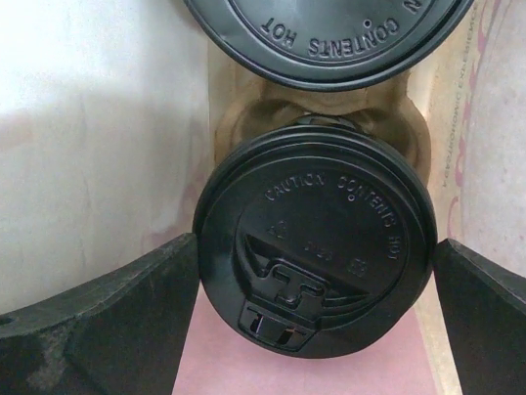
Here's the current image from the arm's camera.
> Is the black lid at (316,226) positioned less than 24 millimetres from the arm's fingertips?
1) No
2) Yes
2
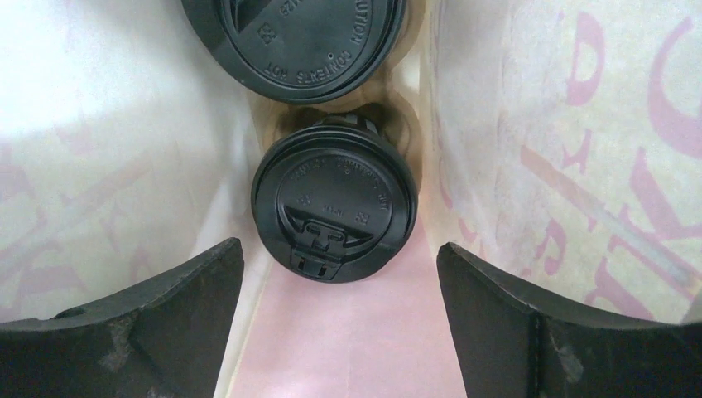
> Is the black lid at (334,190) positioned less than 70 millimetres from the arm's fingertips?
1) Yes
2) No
1
